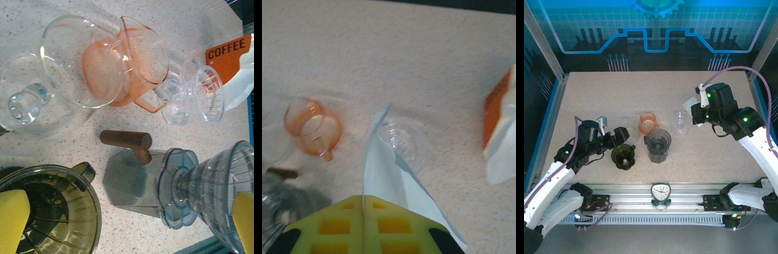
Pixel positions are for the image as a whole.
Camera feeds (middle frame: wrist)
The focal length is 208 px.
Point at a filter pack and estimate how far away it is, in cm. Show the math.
Pixel: (508, 121)
Opposite edges: (506, 73), (506, 180)
Apparent size = 180 - 73 = 107 px
True size ~ 17.1 cm
Distance = focal length * true size / apparent size = 208 * 17.1 / 107 = 33.2 cm
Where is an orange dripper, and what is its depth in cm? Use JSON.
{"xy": [313, 127], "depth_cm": 45.7}
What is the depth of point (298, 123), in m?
0.463
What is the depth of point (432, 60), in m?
0.472
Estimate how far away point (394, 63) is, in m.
0.484
